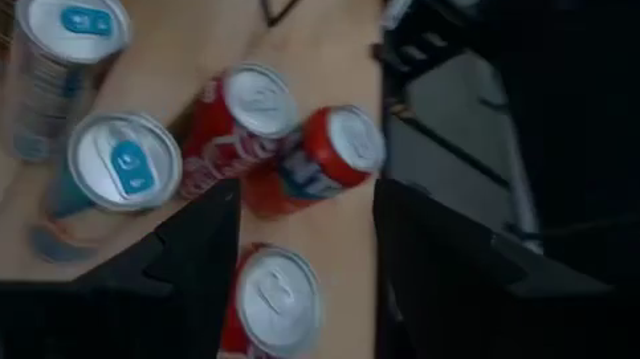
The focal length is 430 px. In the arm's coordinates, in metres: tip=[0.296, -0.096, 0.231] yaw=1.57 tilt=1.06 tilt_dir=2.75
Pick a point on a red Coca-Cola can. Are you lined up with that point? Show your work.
Red Coca-Cola can: at (245, 109)
Going straight down, the gripper lands at: (77, 324)
Gap right in the picture ~ 0.043 m
Gap up in the picture ~ 0.111 m
Picture right, in the arm's axes = (cos(yaw), sin(yaw)) = (cos(1.57), sin(1.57)) = (0.001, 1.000)
Picture up, in the arm's axes = (-sin(yaw), cos(yaw)) = (-1.000, 0.001)
Move = gap right * picture right + gap up * picture up = 0.043 * (0.001, 1.000) + 0.111 * (-1.000, 0.001) = (-0.111, 0.043) m
New position = tip + move = (0.296, -0.096) + (-0.111, 0.043) = (0.185, -0.053) m
Length of the move = sqrt((-0.111)**2 + 0.043**2) = 0.119 m
Lined up (within 0.02 m)? 0.119 >= 0.02, so no
